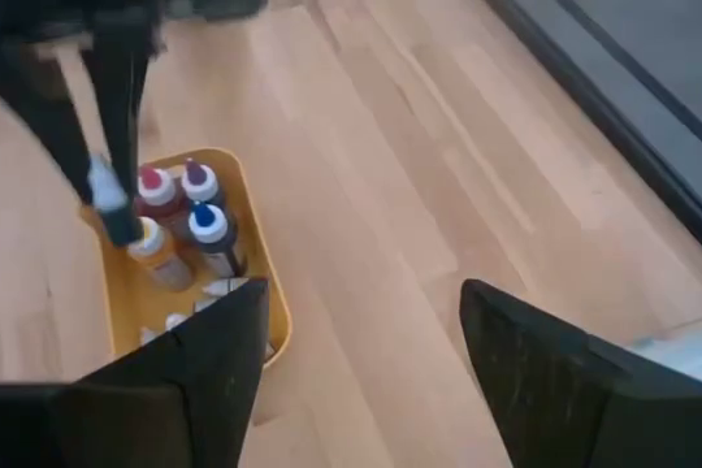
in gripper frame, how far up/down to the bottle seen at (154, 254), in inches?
down 3.0

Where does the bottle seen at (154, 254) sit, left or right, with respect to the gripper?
left

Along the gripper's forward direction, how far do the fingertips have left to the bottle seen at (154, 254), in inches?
8.2

